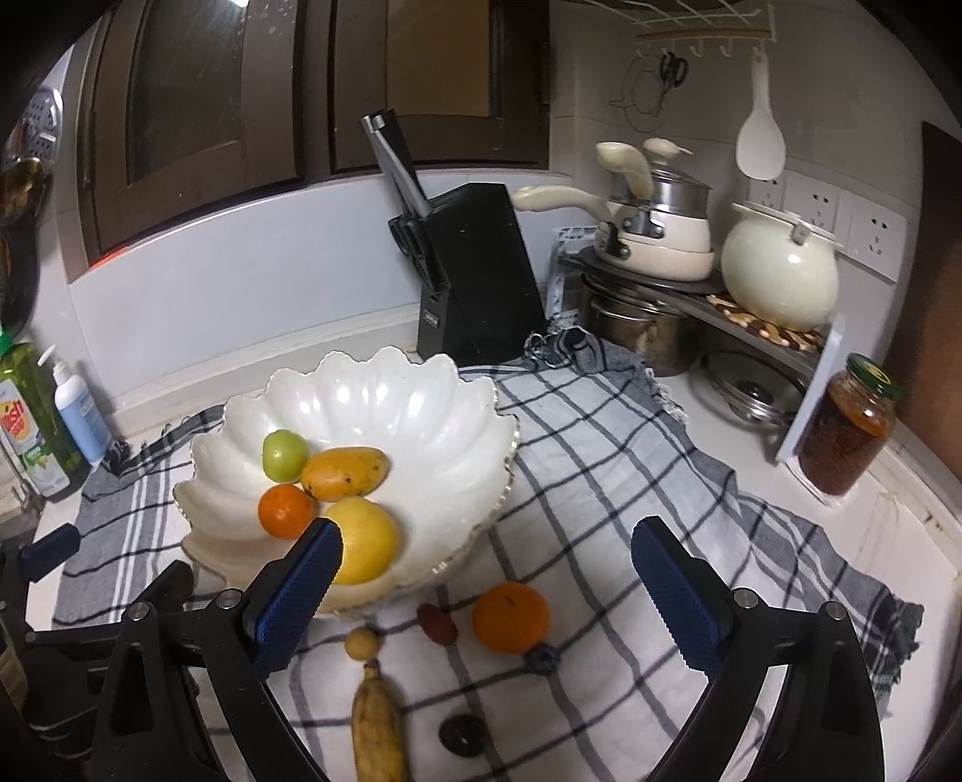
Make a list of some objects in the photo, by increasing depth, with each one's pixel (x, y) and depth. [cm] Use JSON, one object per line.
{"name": "blueberry", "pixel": [543, 659], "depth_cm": 18.7}
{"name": "yellow round fruit", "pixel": [361, 644], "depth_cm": 18.7}
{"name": "orange fruit", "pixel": [512, 618], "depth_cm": 19.1}
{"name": "red date", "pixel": [436, 624], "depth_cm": 20.4}
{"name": "yellow round fruit", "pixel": [371, 537], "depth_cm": 21.6}
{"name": "orange fruit", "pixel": [285, 511], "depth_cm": 24.2}
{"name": "yellow mango", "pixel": [335, 474], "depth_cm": 27.5}
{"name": "green round fruit", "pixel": [285, 453], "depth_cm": 28.4}
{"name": "white scalloped bowl", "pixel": [448, 449], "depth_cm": 33.7}
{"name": "black knife block", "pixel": [486, 306], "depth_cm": 43.0}

